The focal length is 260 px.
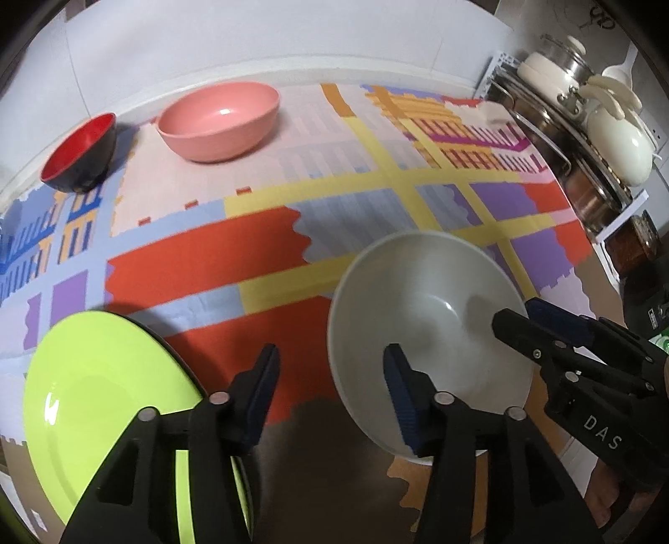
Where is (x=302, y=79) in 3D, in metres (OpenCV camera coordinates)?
(-0.042, -0.299, 0.285)

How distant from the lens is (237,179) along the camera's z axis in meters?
0.211

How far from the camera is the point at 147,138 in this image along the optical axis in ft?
0.739

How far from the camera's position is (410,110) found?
31.6 centimetres

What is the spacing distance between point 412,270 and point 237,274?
118mm

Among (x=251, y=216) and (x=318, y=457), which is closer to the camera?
(x=318, y=457)

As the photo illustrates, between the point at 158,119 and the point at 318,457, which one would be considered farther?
the point at 158,119

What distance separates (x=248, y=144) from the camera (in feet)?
0.671

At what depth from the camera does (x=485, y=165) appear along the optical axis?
285mm

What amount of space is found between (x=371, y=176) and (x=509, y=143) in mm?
366

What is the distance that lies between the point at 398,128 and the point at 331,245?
0.218 meters

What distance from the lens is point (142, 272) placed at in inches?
6.37

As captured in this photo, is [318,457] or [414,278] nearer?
[318,457]

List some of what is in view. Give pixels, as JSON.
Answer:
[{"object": "lime green plate", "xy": [105, 402]}]

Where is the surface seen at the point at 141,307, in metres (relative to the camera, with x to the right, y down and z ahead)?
(-0.139, 0.017, 0.151)

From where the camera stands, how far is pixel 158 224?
0.182m

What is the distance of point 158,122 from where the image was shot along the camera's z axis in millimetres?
168

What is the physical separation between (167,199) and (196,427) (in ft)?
0.696
